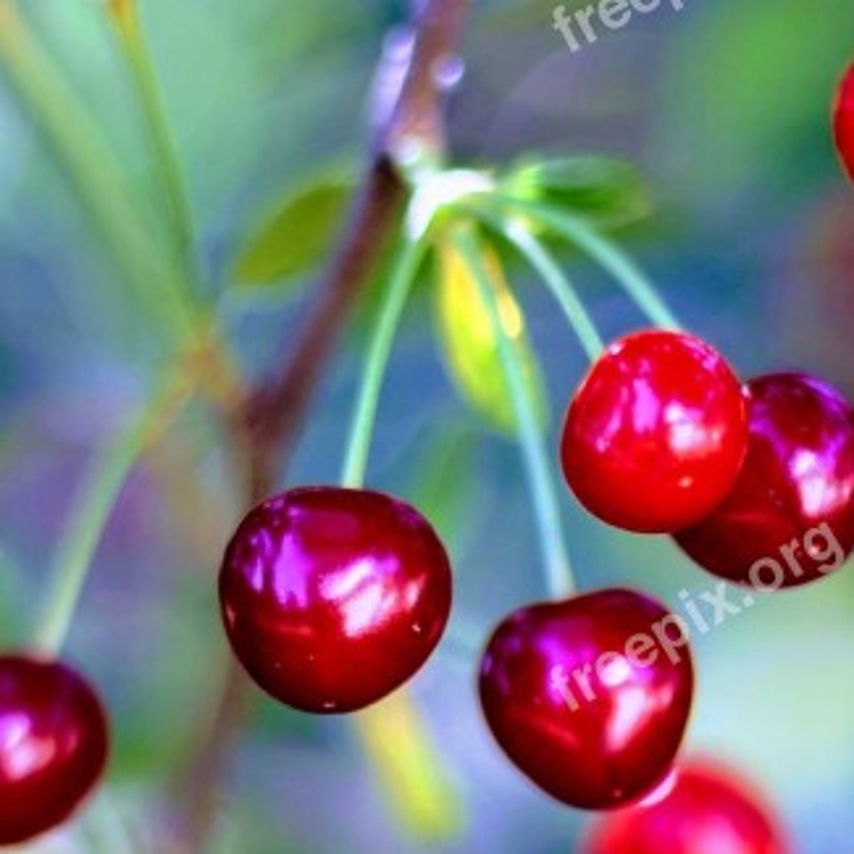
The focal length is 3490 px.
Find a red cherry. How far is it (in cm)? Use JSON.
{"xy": [335, 597], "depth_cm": 25.6}
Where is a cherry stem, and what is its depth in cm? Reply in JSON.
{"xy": [529, 437], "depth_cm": 26.3}
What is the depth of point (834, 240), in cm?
46.3
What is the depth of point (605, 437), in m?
0.26
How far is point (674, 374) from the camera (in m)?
0.26
